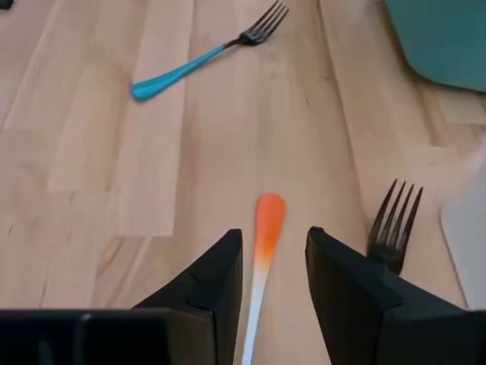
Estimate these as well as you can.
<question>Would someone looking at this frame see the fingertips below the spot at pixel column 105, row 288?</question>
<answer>No.</answer>
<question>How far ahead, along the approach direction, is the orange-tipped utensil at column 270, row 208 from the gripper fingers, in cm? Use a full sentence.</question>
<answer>Along the tool axis, the orange-tipped utensil at column 270, row 208 sits beyond the tool tip by 11.8 centimeters.</answer>
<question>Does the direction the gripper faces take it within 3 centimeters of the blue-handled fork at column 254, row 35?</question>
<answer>No</answer>
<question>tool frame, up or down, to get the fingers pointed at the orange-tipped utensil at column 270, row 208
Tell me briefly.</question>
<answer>It's down in the gripper's frame.</answer>
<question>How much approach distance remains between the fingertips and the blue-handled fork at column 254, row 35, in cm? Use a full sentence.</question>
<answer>To be level with the blue-handled fork at column 254, row 35, the gripper must still advance 25.5 centimeters.</answer>
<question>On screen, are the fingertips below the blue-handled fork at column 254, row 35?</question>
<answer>Yes.</answer>
